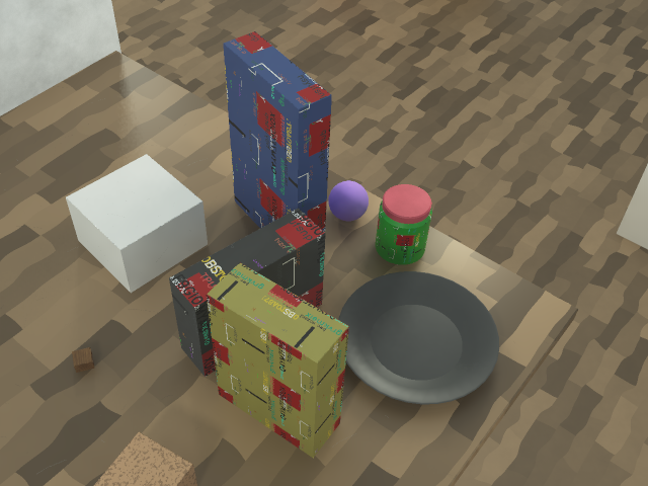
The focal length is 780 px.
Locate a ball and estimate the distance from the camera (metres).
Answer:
(348,200), 1.266 metres

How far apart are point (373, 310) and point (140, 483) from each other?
1.404 ft

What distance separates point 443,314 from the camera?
3.886 feet

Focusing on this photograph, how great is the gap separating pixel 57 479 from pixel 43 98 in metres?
0.801

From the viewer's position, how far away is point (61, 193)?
133.7cm

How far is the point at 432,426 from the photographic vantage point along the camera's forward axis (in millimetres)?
1061

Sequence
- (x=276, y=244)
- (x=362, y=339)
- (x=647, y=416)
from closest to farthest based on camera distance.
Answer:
(x=276, y=244) → (x=362, y=339) → (x=647, y=416)

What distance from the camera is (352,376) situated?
3.643ft

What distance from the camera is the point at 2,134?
143.6 cm

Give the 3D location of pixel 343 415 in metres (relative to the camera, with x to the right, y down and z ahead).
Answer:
(0.027, 0.235, 1.068)

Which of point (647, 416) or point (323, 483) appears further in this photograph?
point (647, 416)

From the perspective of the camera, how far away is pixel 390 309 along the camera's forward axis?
1188 millimetres

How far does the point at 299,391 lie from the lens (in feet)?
3.044

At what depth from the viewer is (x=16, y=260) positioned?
123.4 cm

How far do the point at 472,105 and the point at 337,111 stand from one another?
0.501m

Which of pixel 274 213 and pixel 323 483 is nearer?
pixel 323 483

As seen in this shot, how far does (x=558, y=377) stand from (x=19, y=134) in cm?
147.5

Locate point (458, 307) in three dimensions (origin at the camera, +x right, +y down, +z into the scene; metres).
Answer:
(0.203, 0.097, 1.185)

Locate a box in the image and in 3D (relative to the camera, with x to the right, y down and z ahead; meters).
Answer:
(275, 133), at (-0.067, -0.153, 1.093)

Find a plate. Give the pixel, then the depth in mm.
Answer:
(419, 337), 1154 mm
